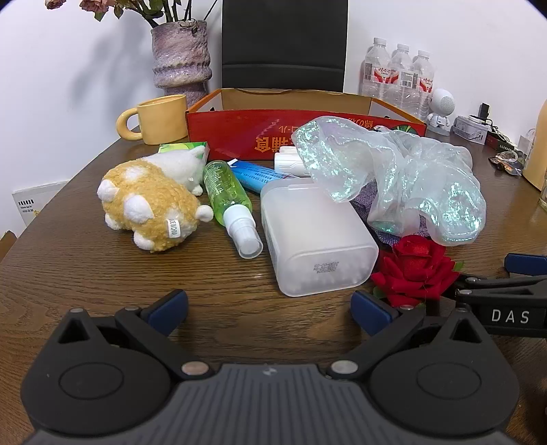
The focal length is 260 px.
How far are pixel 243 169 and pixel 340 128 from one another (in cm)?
12.7

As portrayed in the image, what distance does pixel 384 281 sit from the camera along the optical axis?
14.4cm

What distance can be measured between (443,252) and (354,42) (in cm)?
60.3

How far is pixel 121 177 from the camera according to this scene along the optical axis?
0.176 m

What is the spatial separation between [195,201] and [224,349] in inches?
4.22

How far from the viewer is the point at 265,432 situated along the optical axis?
0.126ft

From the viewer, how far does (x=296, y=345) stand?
132mm

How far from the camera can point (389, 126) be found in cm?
28.6

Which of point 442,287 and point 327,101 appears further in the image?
point 327,101

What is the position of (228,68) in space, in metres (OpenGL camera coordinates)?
(-0.086, 0.325, -0.434)

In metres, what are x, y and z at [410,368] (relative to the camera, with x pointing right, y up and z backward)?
(0.036, -0.036, -0.053)

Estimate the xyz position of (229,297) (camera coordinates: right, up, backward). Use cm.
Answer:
(-2.7, -4.3, -15.8)

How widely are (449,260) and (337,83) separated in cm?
45.5

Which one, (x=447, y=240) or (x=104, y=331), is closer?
(x=104, y=331)

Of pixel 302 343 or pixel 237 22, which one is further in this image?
pixel 237 22

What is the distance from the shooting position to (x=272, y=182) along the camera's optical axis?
0.193 m

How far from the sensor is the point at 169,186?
173 mm

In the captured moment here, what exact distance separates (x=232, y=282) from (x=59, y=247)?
0.615ft

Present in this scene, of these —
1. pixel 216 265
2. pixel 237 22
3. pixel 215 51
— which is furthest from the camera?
pixel 215 51

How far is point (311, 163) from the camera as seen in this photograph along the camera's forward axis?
173 millimetres

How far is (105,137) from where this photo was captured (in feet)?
1.955

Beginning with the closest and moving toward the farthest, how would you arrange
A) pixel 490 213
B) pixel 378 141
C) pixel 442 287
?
pixel 442 287
pixel 378 141
pixel 490 213

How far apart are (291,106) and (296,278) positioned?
1.405 ft
